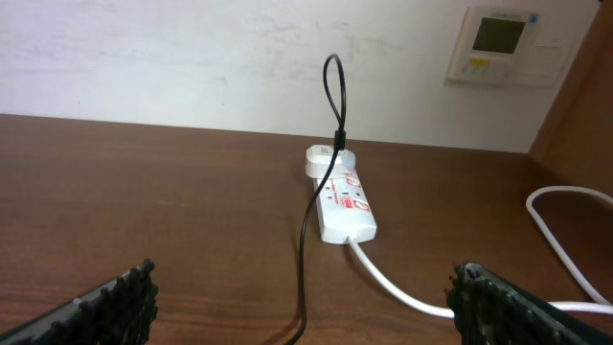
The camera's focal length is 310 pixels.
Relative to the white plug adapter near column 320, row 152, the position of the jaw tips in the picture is lower.
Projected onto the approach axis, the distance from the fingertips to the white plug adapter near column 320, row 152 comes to 33.4 cm.
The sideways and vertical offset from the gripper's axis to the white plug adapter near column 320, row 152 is 2.1 cm to the right and 8.5 cm down.
